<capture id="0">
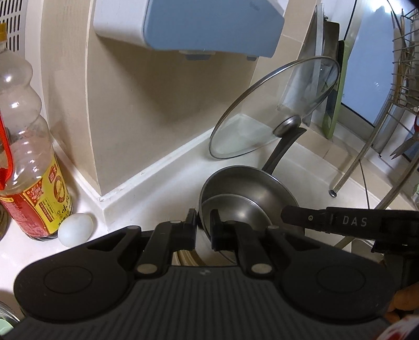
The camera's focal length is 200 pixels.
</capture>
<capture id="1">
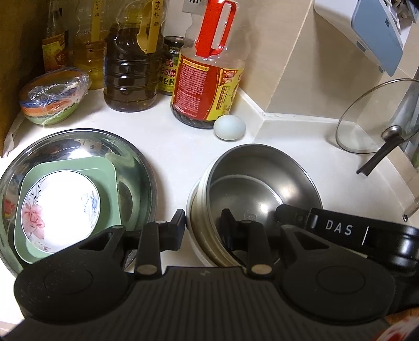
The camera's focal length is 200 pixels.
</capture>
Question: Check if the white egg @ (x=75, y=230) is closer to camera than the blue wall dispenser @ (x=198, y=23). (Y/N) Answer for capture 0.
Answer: N

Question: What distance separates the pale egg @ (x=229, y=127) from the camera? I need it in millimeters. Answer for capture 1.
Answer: ~319 mm

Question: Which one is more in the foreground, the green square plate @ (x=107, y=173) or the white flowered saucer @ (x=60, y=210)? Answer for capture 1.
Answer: The white flowered saucer

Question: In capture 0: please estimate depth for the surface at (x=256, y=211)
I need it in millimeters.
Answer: ~215 mm

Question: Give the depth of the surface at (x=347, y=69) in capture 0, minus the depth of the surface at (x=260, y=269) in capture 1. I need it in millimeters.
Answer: 409 mm

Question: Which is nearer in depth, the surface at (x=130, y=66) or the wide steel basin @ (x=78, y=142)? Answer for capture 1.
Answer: The wide steel basin @ (x=78, y=142)

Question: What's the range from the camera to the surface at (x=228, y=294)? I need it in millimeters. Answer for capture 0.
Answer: ~48 mm

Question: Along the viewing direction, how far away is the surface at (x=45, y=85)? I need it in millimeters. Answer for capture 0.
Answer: ~222 mm

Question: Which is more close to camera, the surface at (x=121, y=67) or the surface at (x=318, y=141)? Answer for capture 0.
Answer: The surface at (x=121, y=67)

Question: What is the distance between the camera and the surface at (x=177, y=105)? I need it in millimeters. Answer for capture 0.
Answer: ~287 mm

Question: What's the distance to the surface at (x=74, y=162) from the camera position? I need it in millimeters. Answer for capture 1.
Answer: ~218 mm

